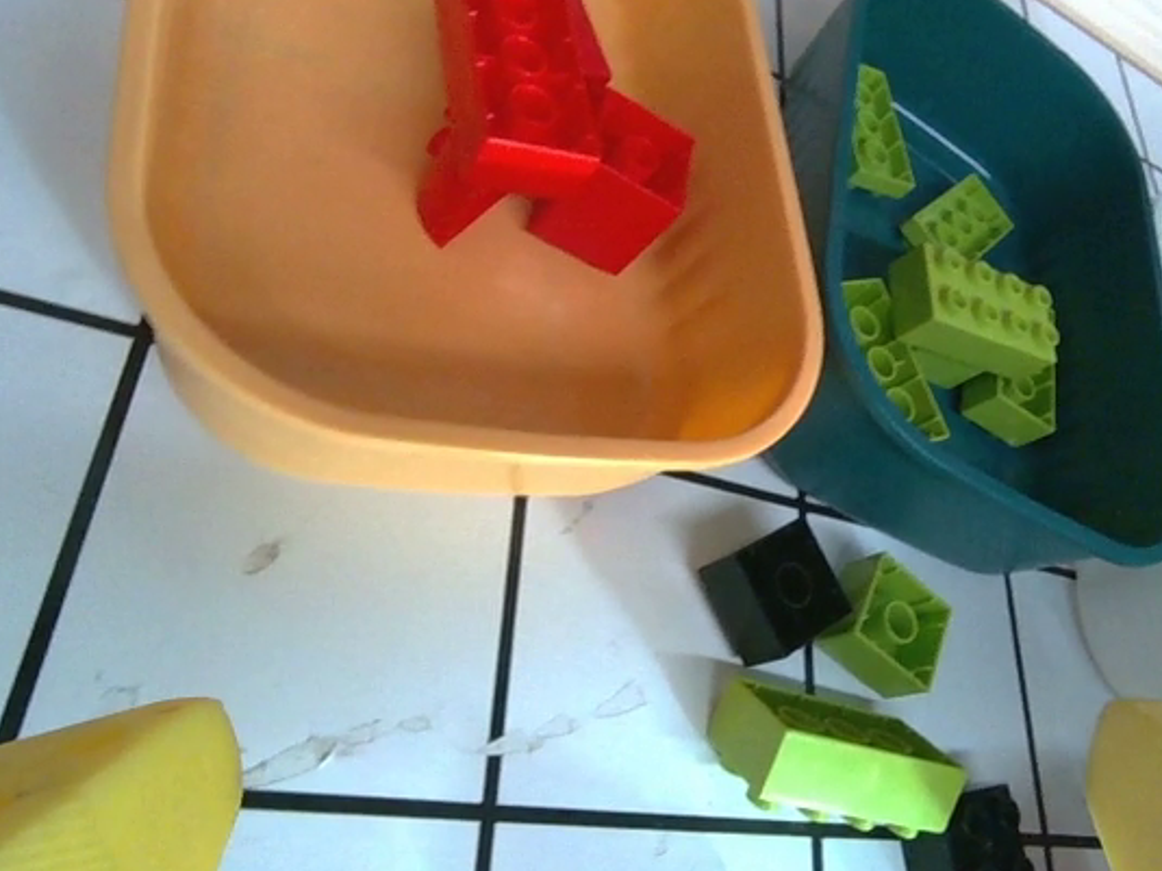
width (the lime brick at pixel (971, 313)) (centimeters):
3.5
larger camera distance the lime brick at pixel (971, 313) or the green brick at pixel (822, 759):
lime brick
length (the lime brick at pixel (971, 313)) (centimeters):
6.5
